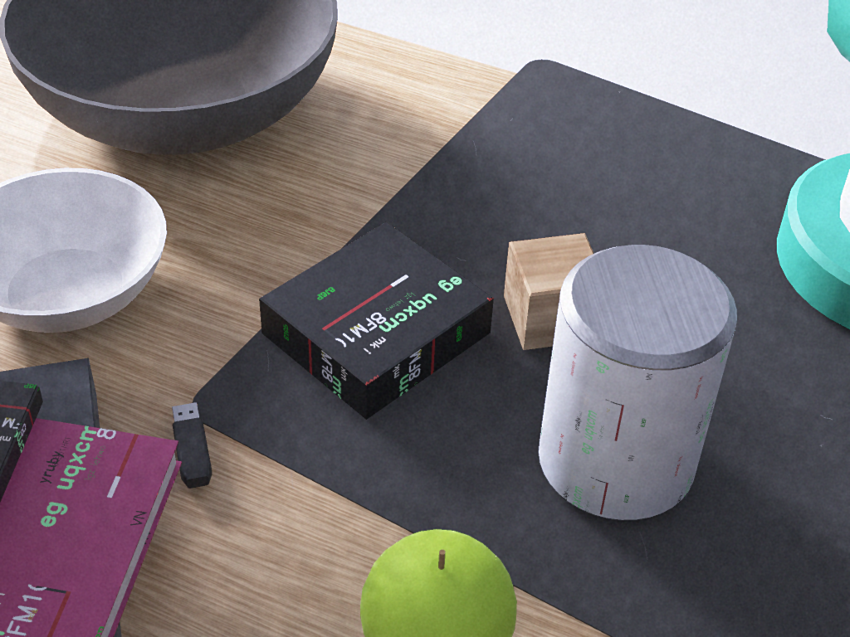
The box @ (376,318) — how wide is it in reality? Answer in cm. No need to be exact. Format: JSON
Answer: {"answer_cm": 9}
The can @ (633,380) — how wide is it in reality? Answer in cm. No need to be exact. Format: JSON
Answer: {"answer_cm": 7}
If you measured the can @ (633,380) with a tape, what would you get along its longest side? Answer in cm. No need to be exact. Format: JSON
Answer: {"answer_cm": 13}
